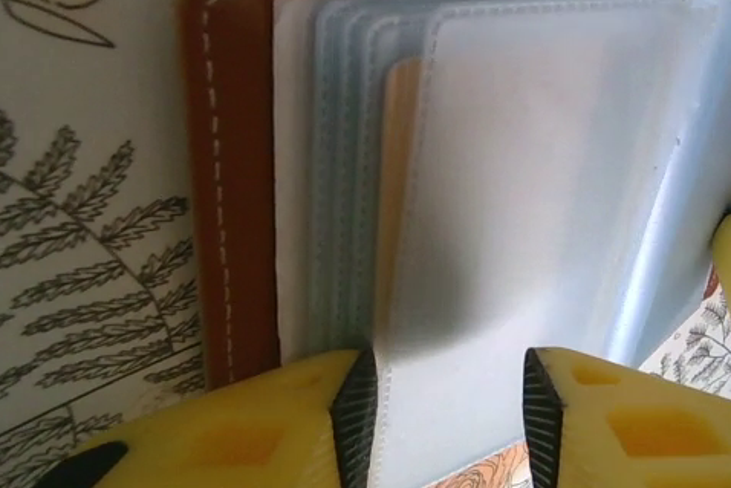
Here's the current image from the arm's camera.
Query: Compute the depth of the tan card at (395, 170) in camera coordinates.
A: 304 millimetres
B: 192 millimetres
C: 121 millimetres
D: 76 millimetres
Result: D: 76 millimetres
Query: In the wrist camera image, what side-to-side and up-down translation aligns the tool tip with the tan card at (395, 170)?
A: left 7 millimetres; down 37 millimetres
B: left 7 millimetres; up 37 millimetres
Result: B: left 7 millimetres; up 37 millimetres
